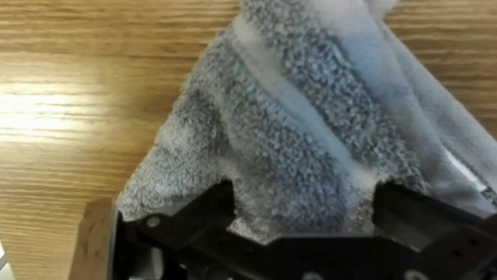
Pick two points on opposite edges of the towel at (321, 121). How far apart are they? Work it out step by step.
True span ≈ 13.2 cm
Edges: (165, 121), (477, 121)
Apparent span = 477 - 165 = 312 px
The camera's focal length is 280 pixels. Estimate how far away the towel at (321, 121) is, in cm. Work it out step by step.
Depth = focal length · true span / apparent span = 280 · 13.2 / 312 = 11.8 cm
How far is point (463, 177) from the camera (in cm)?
11.9
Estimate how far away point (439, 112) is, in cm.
11.6
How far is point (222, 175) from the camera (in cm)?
13.4
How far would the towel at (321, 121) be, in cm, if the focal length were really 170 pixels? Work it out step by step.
Depth = focal length · true span / apparent span = 170 · 13.2 / 312 = 7.2 cm
